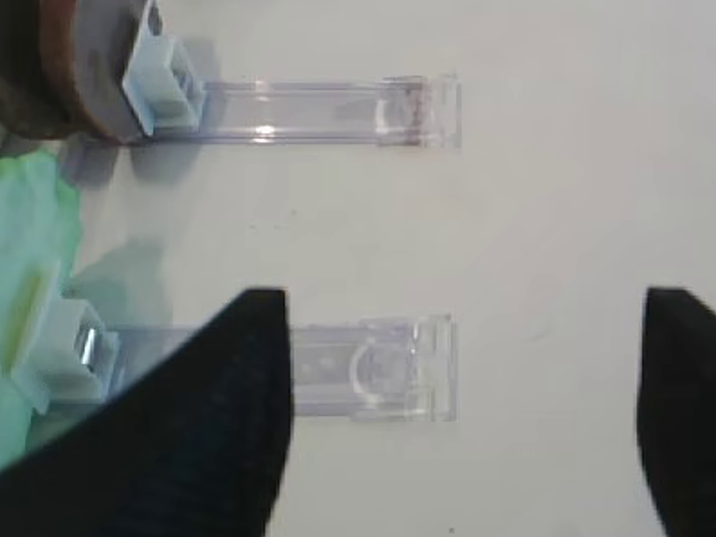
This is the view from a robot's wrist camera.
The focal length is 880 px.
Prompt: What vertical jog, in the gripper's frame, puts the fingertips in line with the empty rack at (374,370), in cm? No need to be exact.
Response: 11 down

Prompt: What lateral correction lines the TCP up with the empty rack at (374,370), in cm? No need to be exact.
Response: 3 to the left

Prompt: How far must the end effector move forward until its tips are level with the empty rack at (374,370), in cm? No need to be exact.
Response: 15

